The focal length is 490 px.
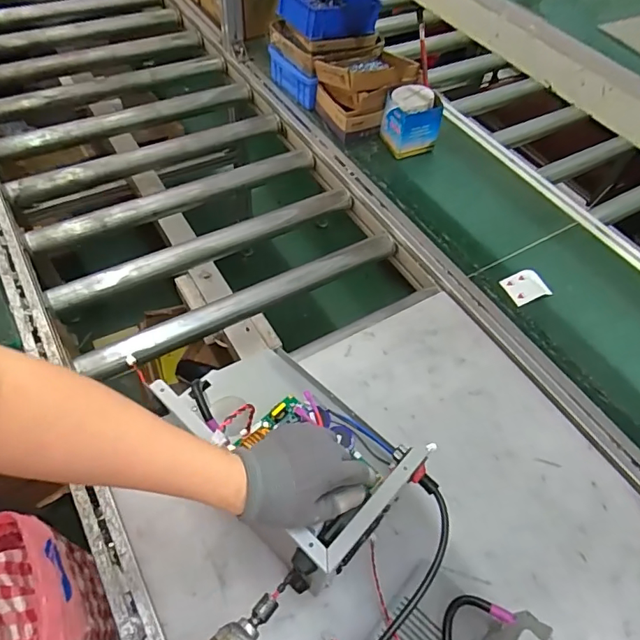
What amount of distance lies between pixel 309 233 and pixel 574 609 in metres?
1.469

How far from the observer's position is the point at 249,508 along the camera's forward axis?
0.425 metres

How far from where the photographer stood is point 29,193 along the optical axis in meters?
0.930

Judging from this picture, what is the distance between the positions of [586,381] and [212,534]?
577 millimetres

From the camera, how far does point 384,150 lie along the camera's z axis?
103.9cm

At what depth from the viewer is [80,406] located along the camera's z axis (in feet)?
1.043

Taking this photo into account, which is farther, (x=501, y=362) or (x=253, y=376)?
(x=501, y=362)

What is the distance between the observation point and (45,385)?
309 millimetres

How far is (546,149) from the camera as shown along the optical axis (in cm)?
118.5

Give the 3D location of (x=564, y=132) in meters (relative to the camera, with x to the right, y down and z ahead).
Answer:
(0.598, -0.460, 1.189)

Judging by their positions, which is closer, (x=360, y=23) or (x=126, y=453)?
(x=126, y=453)

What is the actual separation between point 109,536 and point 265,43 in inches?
46.91

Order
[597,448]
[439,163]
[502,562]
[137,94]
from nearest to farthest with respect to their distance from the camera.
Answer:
[502,562] < [597,448] < [439,163] < [137,94]

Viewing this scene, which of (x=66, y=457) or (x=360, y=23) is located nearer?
(x=66, y=457)

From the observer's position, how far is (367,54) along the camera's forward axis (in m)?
1.092

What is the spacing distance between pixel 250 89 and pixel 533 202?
71.6 centimetres

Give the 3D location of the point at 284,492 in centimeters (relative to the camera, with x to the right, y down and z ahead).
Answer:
(-3.2, 15.2, 42.7)

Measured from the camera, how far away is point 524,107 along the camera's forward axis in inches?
47.67

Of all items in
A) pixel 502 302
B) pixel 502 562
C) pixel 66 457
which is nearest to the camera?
pixel 66 457

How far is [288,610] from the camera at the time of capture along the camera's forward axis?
543 mm

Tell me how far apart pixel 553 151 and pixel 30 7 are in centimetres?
144.1

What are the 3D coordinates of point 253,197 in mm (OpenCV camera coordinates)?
(-147, -273, 1080)

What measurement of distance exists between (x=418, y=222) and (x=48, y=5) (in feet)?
4.065
